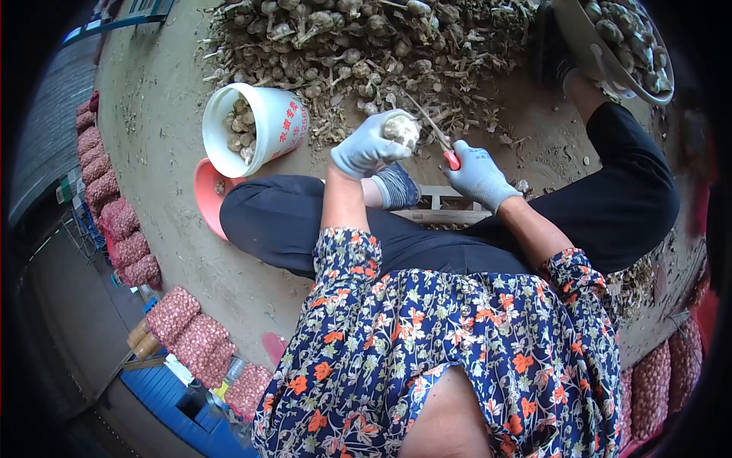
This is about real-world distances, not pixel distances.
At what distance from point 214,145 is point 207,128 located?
0.197 ft

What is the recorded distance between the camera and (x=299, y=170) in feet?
2.350

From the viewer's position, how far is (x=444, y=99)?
0.484m

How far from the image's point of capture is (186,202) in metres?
1.125

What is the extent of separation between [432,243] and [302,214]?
8.53 inches

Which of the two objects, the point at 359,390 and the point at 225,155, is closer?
the point at 359,390

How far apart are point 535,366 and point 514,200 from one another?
0.727 ft

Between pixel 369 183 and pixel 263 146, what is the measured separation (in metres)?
0.267

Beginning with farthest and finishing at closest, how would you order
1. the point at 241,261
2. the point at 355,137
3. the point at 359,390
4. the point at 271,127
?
the point at 241,261
the point at 271,127
the point at 355,137
the point at 359,390

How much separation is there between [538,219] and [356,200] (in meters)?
0.273

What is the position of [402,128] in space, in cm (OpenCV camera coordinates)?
(5.0, -15.0, 29.8)

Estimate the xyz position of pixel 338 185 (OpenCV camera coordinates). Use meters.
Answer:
(-0.043, -0.078, 0.344)

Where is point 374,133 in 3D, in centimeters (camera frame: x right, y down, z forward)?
(1.2, -14.8, 31.4)

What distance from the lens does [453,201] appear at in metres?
0.619

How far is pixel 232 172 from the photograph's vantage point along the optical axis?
550 mm

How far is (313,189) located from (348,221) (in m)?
0.143

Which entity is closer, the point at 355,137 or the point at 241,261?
the point at 355,137

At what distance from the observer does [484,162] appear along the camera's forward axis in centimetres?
30.9

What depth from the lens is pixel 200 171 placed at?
80.9 cm

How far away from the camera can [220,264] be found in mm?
1283

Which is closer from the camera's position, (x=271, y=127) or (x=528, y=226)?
(x=528, y=226)

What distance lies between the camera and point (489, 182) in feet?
0.976

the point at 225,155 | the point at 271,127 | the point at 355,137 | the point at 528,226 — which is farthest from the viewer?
the point at 225,155
